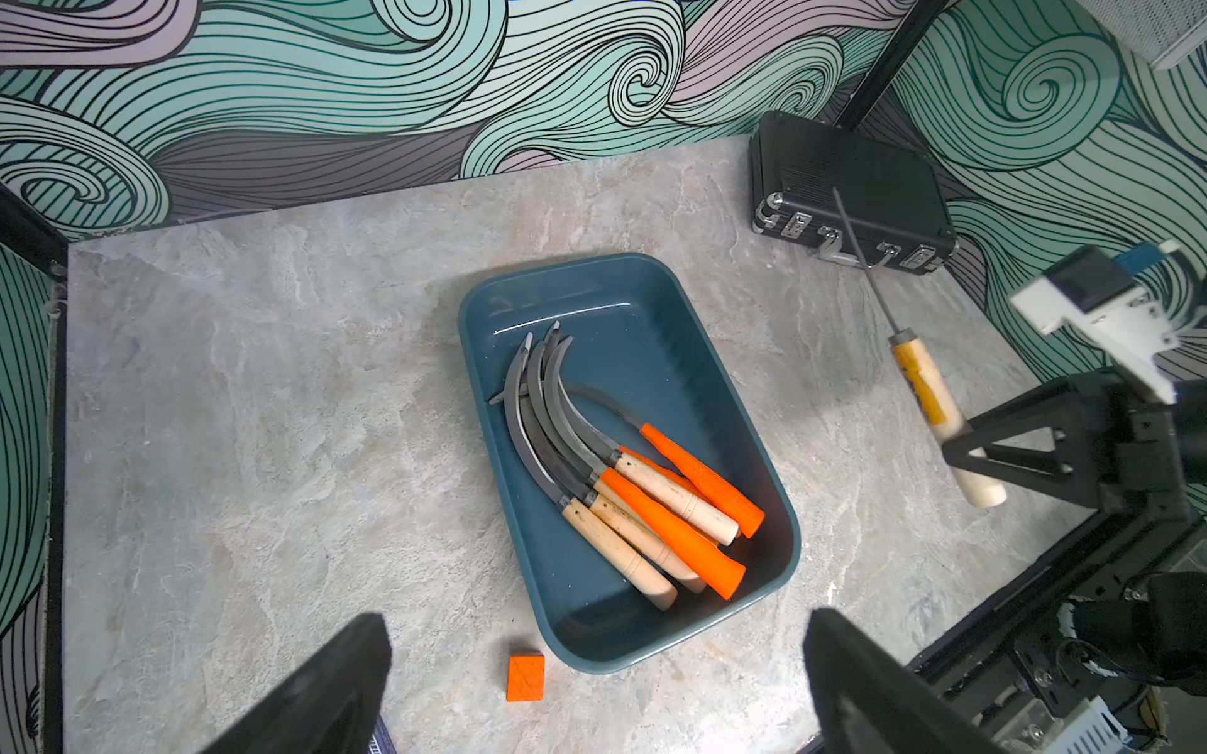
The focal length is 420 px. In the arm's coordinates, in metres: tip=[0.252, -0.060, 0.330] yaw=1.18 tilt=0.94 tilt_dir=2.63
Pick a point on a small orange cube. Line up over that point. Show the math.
Small orange cube: at (525, 668)
Where the gripper would land: (541, 611)
Gap right in the image ~ -0.008 m
Gap up in the image ~ -0.038 m
Image right, in the arm's axes = (cos(yaw), sin(yaw)) = (cos(1.18), sin(1.18)) = (0.381, 0.925)
Image up, in the arm's axes = (-sin(yaw), cos(yaw)) = (-0.925, 0.381)
Move = gap right * image right + gap up * image up = -0.008 * (0.381, 0.925) + (-0.038) * (-0.925, 0.381) = (0.032, -0.022) m
Target = tip + move = (0.252, -0.060) + (0.032, -0.022) = (0.284, -0.082) m
Length of the move = sqrt(0.032**2 + (-0.022)**2) = 0.039 m
Lined up before moving (within 0.02 m)? 0.039 >= 0.02, so no
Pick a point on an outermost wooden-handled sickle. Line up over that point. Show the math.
Outermost wooden-handled sickle: at (605, 540)
Where the gripper would land: (541, 611)
Gap right in the image ~ 0.061 m
Gap up in the image ~ 0.057 m
Image right, in the arm's axes = (cos(yaw), sin(yaw)) = (cos(1.18), sin(1.18)) = (0.381, 0.925)
Image up, in the arm's axes = (-sin(yaw), cos(yaw)) = (-0.925, 0.381)
Move = gap right * image right + gap up * image up = 0.061 * (0.381, 0.925) + 0.057 * (-0.925, 0.381) = (-0.029, 0.078) m
Target = tip + move = (0.252, -0.060) + (-0.029, 0.078) = (0.223, 0.018) m
Length of the move = sqrt((-0.029)**2 + 0.078**2) = 0.083 m
Lined up before moving (within 0.02 m)? 0.083 >= 0.02, so no
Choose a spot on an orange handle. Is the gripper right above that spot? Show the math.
Orange handle: at (718, 491)
Where the gripper would land: (541, 611)
Gap right in the image ~ 0.173 m
Gap up in the image ~ 0.099 m
Image right, in the arm's axes = (cos(yaw), sin(yaw)) = (cos(1.18), sin(1.18)) = (0.381, 0.925)
Image up, in the arm's axes = (-sin(yaw), cos(yaw)) = (-0.925, 0.381)
Move = gap right * image right + gap up * image up = 0.173 * (0.381, 0.925) + 0.099 * (-0.925, 0.381) = (-0.026, 0.198) m
Target = tip + move = (0.252, -0.060) + (-0.026, 0.198) = (0.226, 0.138) m
Length of the move = sqrt((-0.026)**2 + 0.198**2) = 0.200 m
Lined up (within 0.02 m)? 0.200 >= 0.02, so no
